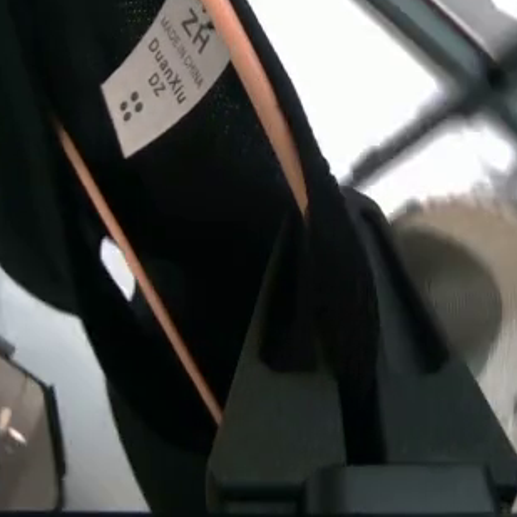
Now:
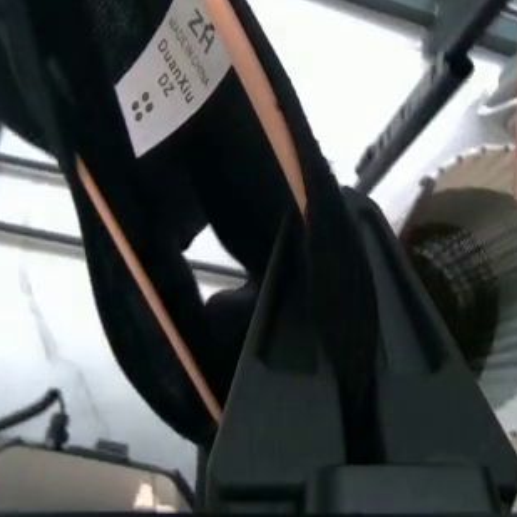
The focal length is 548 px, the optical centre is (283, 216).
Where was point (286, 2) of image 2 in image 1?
[343, 8]
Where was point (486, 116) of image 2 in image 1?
[485, 190]
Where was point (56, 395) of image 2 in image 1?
out of view
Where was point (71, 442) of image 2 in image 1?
out of view
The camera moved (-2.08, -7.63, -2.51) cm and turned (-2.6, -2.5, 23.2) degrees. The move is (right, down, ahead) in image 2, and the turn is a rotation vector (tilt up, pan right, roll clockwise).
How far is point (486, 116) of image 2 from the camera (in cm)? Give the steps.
Same point in image 1: (485, 190)
Lens distortion: small
Without the rotation = (485, 190) rotated by (2.6, 2.5, -23.2) degrees = (481, 81)
Disparity in y = 81 − 116 = -35 px
Pixels from centre = 81 − 216 = -135 px
Depth = (focal length × move down − pixels from centre × move ahead) / disparity = (548 × (-7.63) − (-135) × (-2.51)) / (-35) = (-4181.24 − 338.85) / (-35) = -4520.09 / (-35) = 129.1 cm
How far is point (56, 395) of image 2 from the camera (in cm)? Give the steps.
Same point in image 1: out of view, so can't triangulate
Depth by eye ≈ 97.7 cm
